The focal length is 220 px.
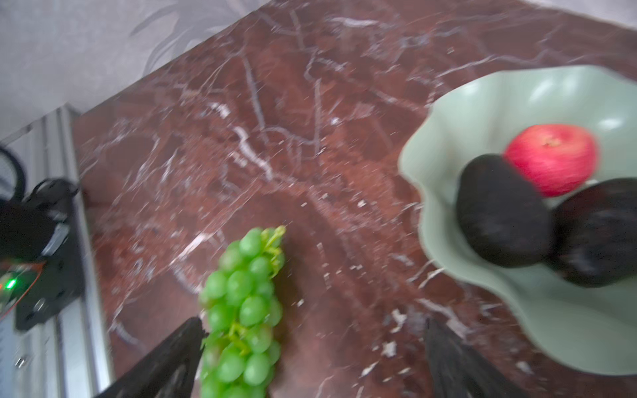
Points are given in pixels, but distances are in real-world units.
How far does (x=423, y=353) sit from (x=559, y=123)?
23.5 cm

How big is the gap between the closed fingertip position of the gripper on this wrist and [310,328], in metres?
0.12

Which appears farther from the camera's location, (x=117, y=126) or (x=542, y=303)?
(x=117, y=126)

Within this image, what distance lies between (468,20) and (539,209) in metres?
0.34

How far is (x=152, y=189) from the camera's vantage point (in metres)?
0.31

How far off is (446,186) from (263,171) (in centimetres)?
20.9

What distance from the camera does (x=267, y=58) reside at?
0.40 metres

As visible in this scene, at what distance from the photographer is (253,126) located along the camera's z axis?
332 mm

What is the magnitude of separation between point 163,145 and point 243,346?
313 millimetres

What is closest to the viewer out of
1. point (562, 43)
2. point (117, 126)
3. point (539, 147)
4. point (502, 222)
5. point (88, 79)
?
point (502, 222)

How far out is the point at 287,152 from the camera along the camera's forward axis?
29.9cm

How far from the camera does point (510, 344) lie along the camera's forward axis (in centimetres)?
17.4

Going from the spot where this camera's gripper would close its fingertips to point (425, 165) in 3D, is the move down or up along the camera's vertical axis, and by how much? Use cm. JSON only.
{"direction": "up", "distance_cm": 7.9}

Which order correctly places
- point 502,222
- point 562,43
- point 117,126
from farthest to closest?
point 117,126 → point 562,43 → point 502,222

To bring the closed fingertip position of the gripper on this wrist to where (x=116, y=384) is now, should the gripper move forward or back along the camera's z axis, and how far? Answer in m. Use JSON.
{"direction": "back", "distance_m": 0.033}

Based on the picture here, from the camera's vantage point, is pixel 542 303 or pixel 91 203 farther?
pixel 91 203

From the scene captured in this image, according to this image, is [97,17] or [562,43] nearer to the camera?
[562,43]

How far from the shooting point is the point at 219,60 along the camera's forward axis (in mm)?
428

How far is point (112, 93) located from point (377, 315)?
2.138ft

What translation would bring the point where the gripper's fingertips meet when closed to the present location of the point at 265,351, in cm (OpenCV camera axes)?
(-3.4, 6.0, 8.0)

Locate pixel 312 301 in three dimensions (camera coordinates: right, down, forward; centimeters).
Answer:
(0.2, 9.0, 21.2)

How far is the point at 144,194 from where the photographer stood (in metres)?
0.31

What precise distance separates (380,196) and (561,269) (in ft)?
0.48

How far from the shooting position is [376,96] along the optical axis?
1.033 ft

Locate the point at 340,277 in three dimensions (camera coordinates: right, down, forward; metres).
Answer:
(0.029, 0.070, 0.217)

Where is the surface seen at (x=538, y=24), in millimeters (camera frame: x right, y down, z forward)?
(328, -236, 322)

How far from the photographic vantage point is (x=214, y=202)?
0.928 ft
